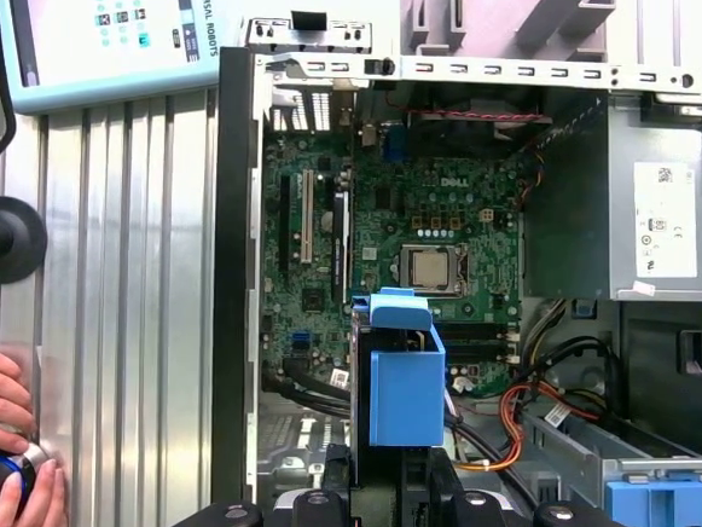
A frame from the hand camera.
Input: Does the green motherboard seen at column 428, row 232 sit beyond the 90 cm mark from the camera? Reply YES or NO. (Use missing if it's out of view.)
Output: NO.
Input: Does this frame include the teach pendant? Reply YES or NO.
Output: YES.
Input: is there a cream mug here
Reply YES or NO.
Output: NO.
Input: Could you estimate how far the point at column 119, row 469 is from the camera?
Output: The depth is 45.2 cm.
